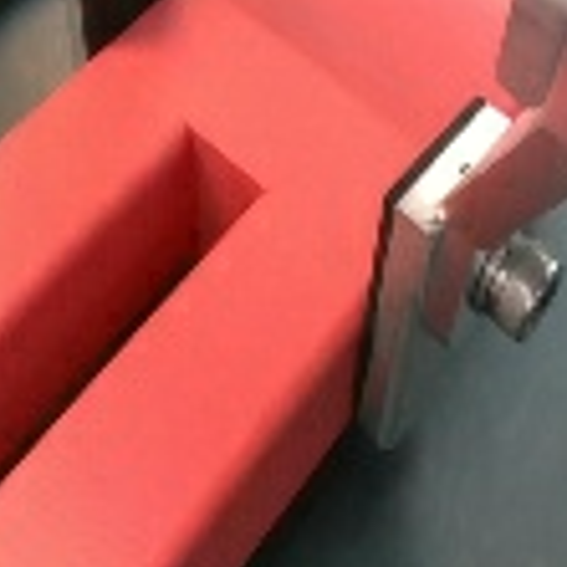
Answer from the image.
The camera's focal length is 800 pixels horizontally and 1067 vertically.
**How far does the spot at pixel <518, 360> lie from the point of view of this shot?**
16.0 centimeters from the camera.

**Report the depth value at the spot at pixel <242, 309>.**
It's roughly 12.8 centimeters from the lens.

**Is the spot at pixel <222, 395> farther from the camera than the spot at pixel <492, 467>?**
no

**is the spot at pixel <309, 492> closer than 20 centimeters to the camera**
yes

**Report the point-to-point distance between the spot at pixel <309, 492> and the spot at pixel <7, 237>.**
The distance is about 6.3 centimeters.

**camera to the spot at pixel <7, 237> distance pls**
Roughly 13.3 centimeters.

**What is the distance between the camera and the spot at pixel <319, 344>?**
12.6 centimeters from the camera.

